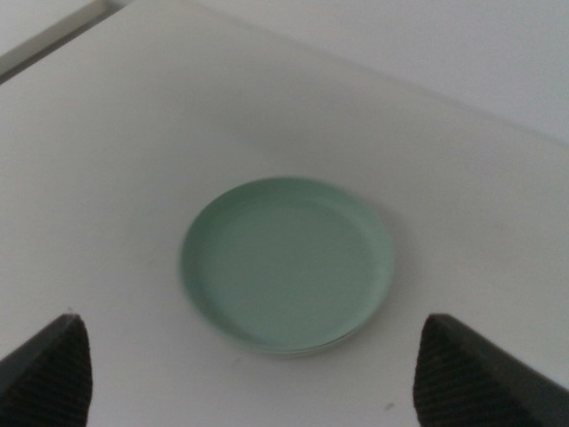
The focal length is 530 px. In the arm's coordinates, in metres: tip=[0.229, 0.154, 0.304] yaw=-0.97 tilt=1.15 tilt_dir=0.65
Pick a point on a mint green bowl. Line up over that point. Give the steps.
Mint green bowl: at (288, 263)
Spot straight below the gripper: below the picture
Offset right in the picture ≈ 0.021 m
Offset up in the picture ≈ 0.256 m
Picture right, in the arm's axes = (cos(yaw), sin(yaw)) = (cos(-0.97), sin(-0.97)) = (0.565, -0.825)
Picture up, in the arm's axes = (-sin(yaw), cos(yaw)) = (0.825, 0.565)
Move = offset right × picture right + offset up × picture up = 0.021 × (0.565, -0.825) + 0.256 × (0.825, 0.565) = (0.223, 0.127) m
Target = tip + move = (0.229, 0.154) + (0.223, 0.127) = (0.452, 0.281) m
Length of the move = √(0.223² + 0.127²) = 0.257 m
Lined up before the move (within 0.02 m)? 0.257 ≥ 0.02, so no
